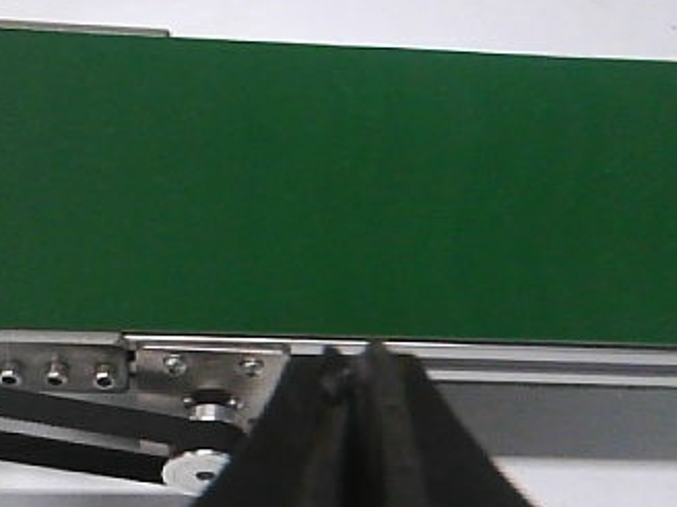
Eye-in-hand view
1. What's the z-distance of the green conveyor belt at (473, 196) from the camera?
372 millimetres.
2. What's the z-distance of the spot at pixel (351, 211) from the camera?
363 millimetres.
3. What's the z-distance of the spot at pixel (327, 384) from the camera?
106 millimetres.
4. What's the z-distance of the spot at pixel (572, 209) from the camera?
372 millimetres.
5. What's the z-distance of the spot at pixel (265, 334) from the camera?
326 millimetres.
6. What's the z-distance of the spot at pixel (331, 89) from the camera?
403 millimetres.
